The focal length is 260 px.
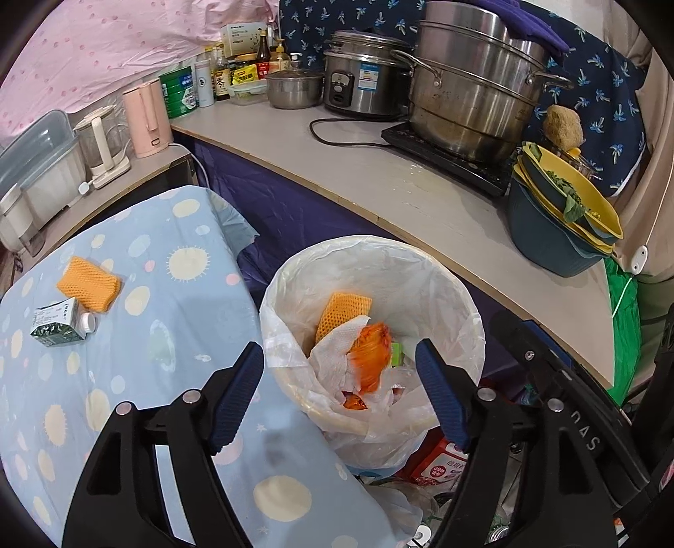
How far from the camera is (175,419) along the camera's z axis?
59 mm

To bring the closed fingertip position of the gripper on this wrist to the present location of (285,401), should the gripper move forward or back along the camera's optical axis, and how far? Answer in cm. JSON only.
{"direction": "forward", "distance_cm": 10.6}

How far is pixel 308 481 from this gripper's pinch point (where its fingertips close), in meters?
0.17

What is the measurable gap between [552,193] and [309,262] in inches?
13.49

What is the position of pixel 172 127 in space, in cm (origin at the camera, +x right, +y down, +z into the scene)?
(-54.6, -48.1, 62.7)

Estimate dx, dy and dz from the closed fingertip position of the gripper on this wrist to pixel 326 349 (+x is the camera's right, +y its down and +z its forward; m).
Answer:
(-0.017, 0.079, 0.248)

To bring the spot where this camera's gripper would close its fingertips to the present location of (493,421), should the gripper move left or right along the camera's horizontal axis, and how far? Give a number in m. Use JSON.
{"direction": "right", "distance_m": 0.047}

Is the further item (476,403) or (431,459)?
(431,459)

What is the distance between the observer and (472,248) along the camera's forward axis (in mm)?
339

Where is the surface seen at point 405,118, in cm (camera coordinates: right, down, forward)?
(20.7, -47.5, 67.5)

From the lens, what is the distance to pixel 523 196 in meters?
0.30

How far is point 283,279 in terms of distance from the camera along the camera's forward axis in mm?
291

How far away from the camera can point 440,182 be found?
0.45 meters

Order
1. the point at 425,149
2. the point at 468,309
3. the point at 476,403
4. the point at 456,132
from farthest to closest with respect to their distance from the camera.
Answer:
the point at 425,149
the point at 456,132
the point at 468,309
the point at 476,403

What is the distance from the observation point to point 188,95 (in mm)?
637

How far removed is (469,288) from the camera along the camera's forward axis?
0.33m

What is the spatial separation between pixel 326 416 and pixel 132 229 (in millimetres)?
429

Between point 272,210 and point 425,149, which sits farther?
point 272,210

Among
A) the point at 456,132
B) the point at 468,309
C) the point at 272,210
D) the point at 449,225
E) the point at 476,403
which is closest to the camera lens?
the point at 476,403

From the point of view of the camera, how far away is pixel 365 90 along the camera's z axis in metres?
0.55

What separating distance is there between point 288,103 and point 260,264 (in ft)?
1.85

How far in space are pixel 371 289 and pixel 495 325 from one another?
0.912ft

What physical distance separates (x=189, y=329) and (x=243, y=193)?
0.54m

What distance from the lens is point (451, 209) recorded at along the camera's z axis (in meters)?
0.39

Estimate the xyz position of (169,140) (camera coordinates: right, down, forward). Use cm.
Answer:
(-54.6, -43.0, 62.5)

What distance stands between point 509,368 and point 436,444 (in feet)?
1.06

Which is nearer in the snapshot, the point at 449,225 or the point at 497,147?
the point at 449,225
